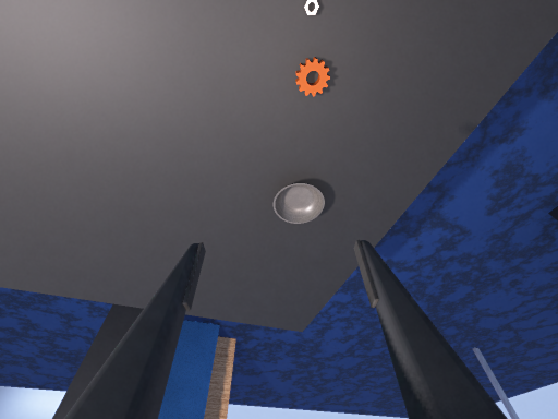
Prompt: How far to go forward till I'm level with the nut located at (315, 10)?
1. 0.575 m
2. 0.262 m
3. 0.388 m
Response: 2

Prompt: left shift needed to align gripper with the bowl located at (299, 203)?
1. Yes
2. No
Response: 2

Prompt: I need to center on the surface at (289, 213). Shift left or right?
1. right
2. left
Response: 1

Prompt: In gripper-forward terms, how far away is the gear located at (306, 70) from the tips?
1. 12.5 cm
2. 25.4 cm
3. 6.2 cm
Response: 2

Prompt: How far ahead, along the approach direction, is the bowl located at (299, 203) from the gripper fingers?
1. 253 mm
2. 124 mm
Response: 1

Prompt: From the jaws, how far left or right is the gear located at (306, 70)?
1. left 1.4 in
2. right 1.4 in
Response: 2

